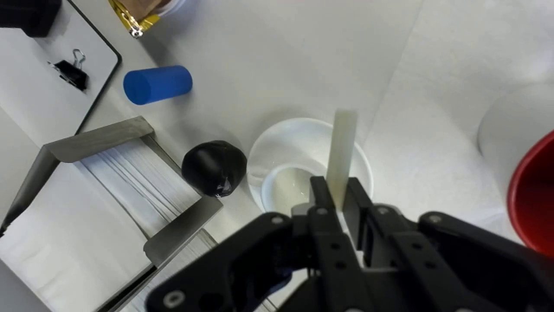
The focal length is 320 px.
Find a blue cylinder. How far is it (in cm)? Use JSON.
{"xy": [152, 85], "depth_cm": 27.6}
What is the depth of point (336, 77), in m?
0.274
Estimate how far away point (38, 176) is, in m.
0.294
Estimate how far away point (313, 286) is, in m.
0.089
